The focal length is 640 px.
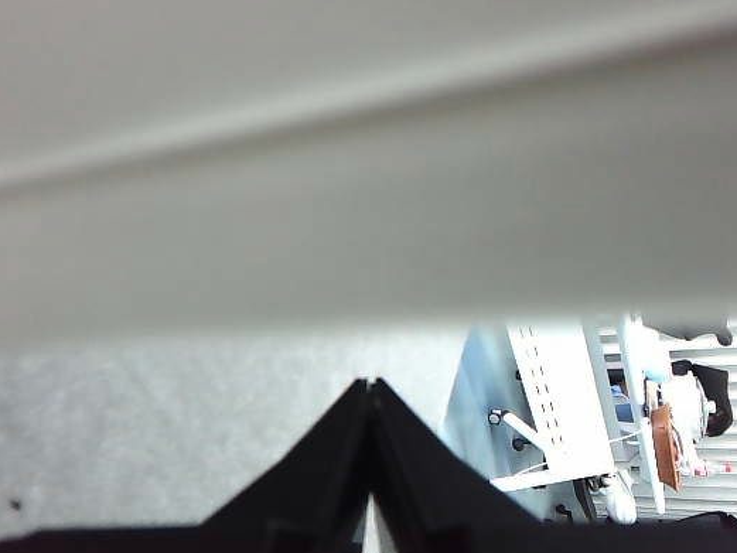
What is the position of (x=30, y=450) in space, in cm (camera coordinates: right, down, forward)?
(-10.4, 5.3, 19.8)

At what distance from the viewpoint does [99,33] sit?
171 mm

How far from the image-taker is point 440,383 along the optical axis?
1.680ft

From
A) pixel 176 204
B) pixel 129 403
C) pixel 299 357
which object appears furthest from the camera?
pixel 299 357

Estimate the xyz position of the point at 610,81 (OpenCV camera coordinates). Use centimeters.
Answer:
(6.4, -5.2, 17.0)

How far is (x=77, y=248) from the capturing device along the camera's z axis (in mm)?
213

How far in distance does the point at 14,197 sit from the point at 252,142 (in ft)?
0.26

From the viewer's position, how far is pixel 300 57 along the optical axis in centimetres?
16.6

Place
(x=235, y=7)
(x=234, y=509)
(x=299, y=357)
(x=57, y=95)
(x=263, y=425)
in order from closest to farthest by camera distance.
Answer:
1. (x=234, y=509)
2. (x=235, y=7)
3. (x=57, y=95)
4. (x=263, y=425)
5. (x=299, y=357)

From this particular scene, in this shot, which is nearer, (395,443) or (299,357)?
(395,443)

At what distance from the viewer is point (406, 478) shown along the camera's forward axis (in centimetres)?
8.9

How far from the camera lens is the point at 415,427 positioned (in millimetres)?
106

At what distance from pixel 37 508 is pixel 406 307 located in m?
0.13

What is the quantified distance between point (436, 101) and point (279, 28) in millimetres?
45

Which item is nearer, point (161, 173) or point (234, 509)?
point (234, 509)

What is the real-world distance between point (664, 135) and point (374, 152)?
82 millimetres

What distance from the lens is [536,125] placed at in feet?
0.59

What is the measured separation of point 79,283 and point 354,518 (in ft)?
0.50

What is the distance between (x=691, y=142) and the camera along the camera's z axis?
183 mm

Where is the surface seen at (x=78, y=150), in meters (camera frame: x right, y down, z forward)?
(-0.087, -0.038, 0.194)

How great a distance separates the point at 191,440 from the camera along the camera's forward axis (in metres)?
0.26

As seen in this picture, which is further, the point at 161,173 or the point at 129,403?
the point at 129,403

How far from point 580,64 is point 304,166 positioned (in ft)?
0.26
